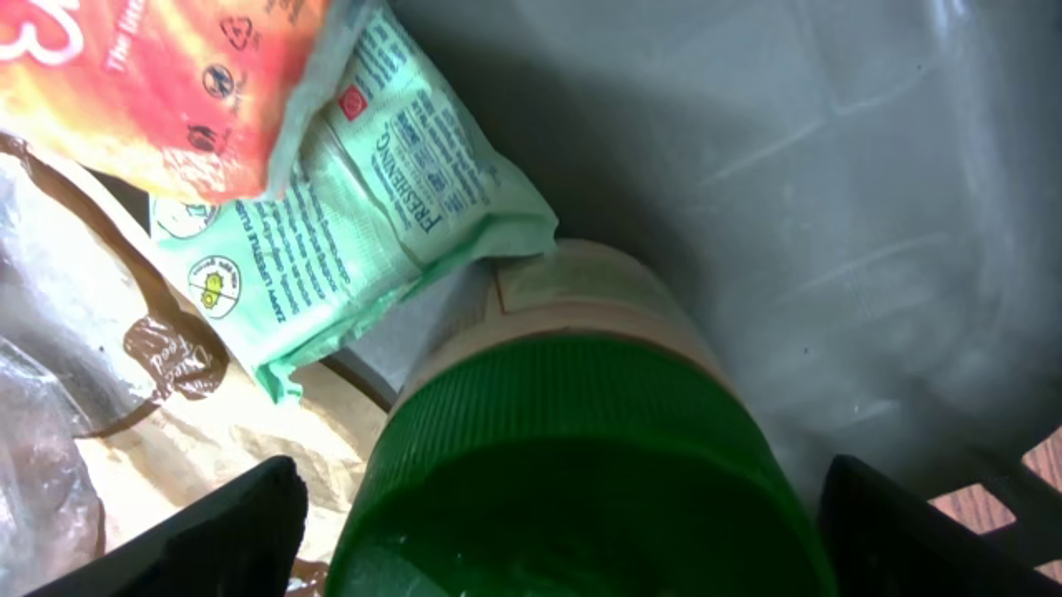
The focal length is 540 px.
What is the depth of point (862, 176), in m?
0.13
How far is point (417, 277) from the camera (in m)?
0.11
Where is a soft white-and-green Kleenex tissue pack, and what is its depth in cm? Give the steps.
Location: (407, 204)
Edge pixels: (216, 328), (471, 122)
Size in pixels = sqrt((471 - 216)^2 + (328 - 122)^2) = 328 px
Real size ≈ 6.7 cm
Depth = focal length * real size / size in pixels = 540 * 6.7 / 328 = 11.0 cm
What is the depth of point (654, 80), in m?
0.12
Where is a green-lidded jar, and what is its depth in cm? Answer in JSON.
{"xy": [573, 478], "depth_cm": 6.0}
